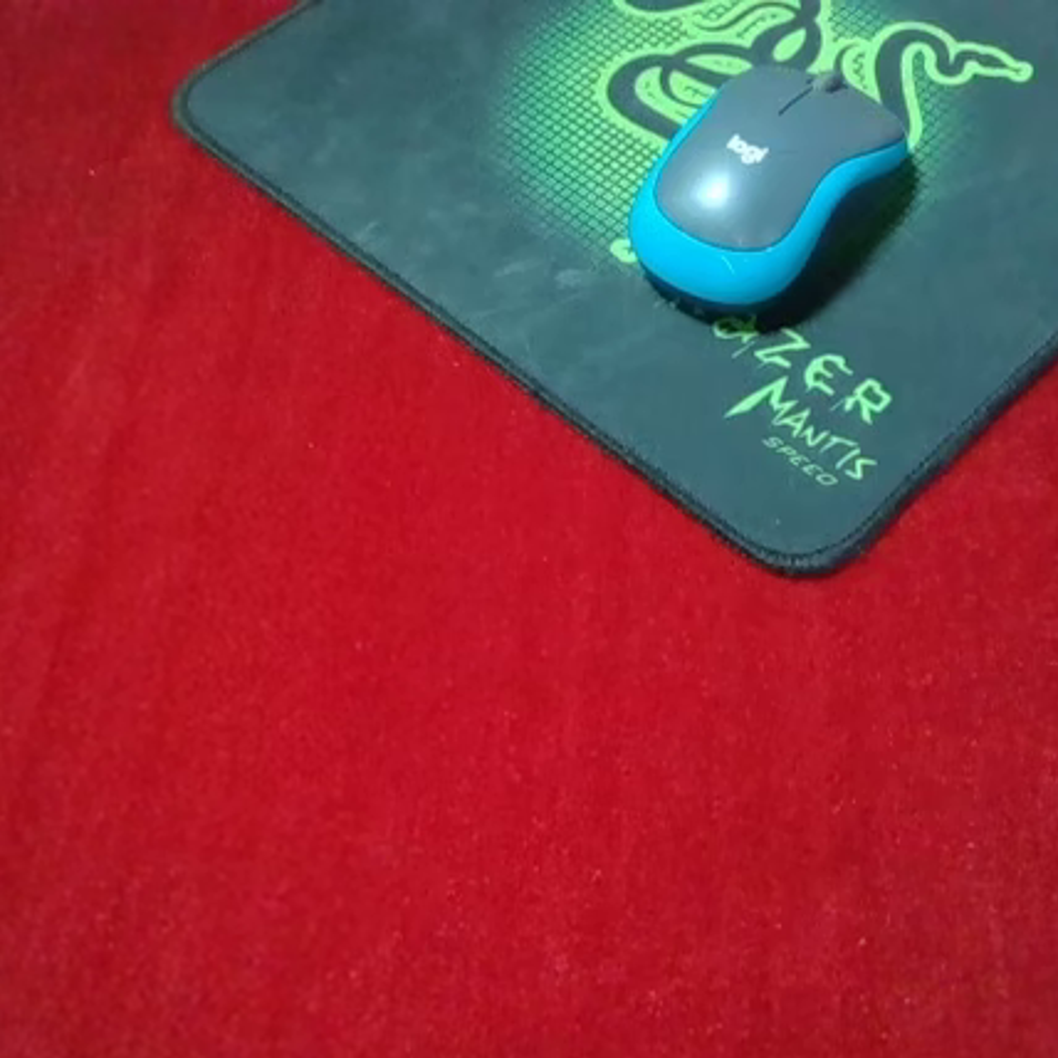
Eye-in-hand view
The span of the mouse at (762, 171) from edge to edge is 5.2 centimeters.
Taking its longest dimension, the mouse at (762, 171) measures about 8.2 centimeters.
